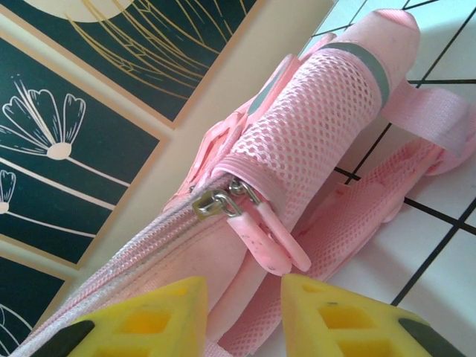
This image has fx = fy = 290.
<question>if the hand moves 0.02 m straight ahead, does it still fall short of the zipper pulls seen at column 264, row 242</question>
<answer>Yes.</answer>
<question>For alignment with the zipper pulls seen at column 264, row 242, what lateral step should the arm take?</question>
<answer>Right 0.010 m.</answer>
